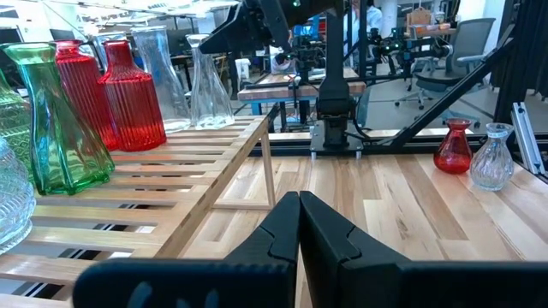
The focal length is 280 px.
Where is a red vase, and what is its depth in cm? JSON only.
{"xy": [454, 154], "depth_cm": 54.2}
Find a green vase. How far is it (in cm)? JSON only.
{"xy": [71, 161], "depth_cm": 24.7}
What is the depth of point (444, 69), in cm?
337.2
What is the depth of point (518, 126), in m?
0.558
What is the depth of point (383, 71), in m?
1.988
